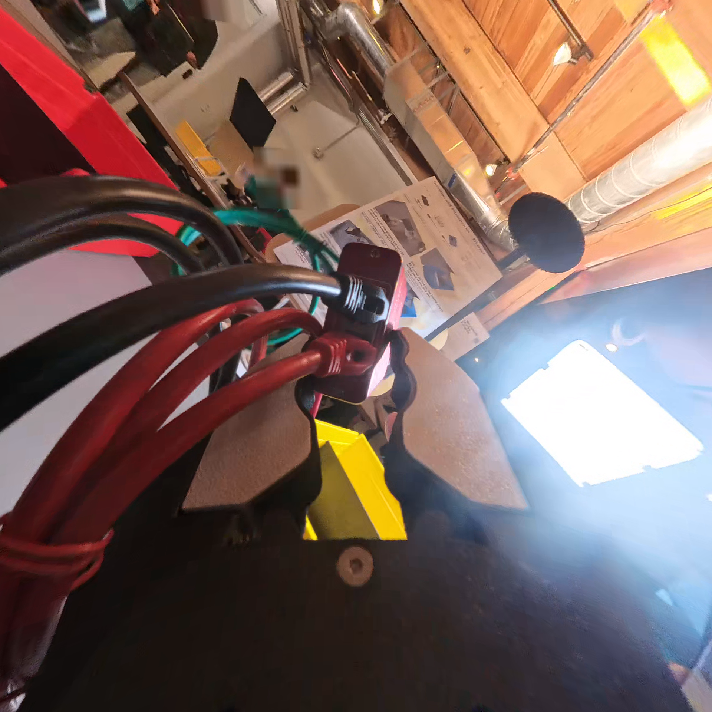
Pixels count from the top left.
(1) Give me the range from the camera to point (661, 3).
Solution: It's roughly 134.4 centimeters from the lens.
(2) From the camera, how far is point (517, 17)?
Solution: I'd say 240.9 centimeters.
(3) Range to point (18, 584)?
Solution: 5.2 centimeters, roughly.
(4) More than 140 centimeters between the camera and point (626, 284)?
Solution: yes
